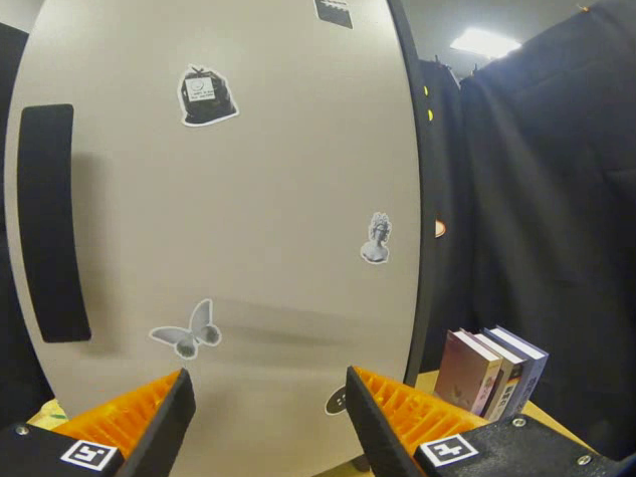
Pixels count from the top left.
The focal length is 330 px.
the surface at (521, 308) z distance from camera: 96 centimetres
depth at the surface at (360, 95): 26 centimetres
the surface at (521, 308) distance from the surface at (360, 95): 106 centimetres
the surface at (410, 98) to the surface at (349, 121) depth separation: 4 centimetres
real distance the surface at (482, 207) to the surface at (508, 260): 29 centimetres
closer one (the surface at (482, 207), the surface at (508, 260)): the surface at (508, 260)
